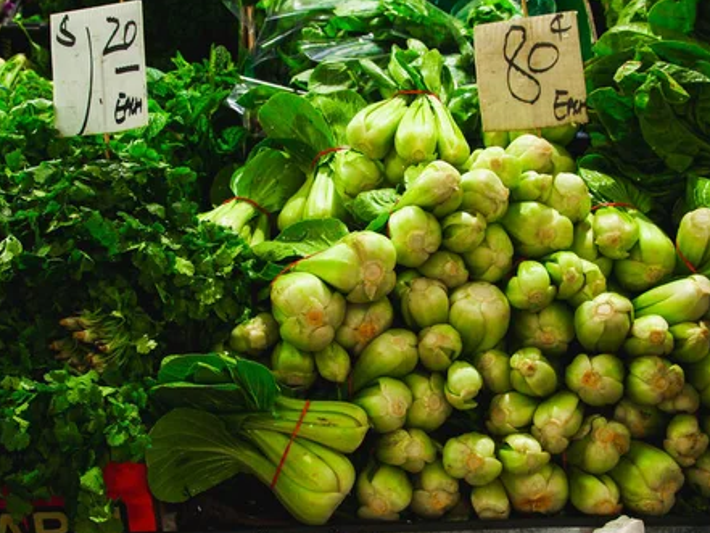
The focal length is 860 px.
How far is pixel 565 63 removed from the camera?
2.03 meters

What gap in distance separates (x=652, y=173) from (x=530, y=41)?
49 centimetres

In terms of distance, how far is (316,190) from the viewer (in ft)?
7.03

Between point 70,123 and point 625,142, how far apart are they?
1.38 m

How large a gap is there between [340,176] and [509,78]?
0.46 metres

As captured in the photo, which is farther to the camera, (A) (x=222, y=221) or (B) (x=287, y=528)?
(A) (x=222, y=221)

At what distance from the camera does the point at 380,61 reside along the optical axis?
8.14 feet

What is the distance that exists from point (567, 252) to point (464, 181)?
0.95ft

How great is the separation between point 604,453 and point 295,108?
3.59 ft

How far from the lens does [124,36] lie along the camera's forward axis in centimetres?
196

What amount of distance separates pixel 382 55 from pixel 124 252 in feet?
3.48

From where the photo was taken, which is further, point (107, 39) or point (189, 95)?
point (189, 95)

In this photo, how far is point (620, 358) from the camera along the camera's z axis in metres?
1.91

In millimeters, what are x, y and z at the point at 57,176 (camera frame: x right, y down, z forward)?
(-663, -201, 1885)

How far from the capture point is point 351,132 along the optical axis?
2.11 m

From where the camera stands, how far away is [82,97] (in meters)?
2.00

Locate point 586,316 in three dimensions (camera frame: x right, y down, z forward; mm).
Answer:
(490, 106, 1848)

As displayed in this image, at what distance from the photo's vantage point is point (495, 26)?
6.63 feet

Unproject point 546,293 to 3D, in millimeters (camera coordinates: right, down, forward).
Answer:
(408, 58, 1857)

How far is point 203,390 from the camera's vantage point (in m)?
1.72
